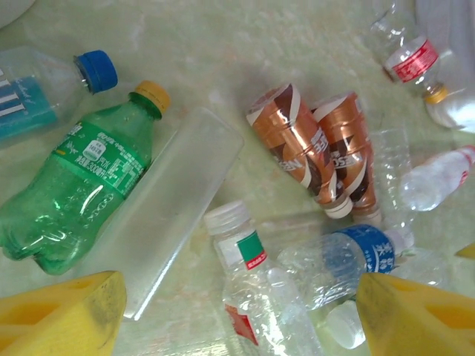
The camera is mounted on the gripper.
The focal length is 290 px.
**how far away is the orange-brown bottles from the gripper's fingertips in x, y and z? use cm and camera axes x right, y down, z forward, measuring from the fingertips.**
(7.3, -5.9, 19.5)

